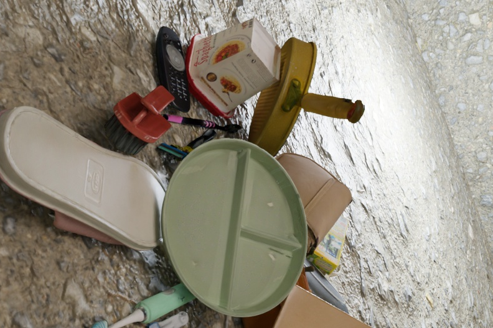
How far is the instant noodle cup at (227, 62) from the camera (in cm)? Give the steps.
Opposite edges: (191, 92), (268, 33)
Actual size across the line of sight ≈ 15.1 cm
Apparent size = √((268 - 191)² + (92 - 33)²) = 97 px
Focal length ≈ 570 px
Depth = focal length × actual size / apparent size = 570 × 15.1 / 97 = 88.7 cm
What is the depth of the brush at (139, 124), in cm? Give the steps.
Opposite edges: (107, 139), (173, 96)
Actual size across the line of sight ≈ 9.2 cm
Apparent size = √((173 - 107)² + (139 - 96)²) = 79 px
Depth = focal length × actual size / apparent size = 570 × 9.2 / 79 = 66.4 cm
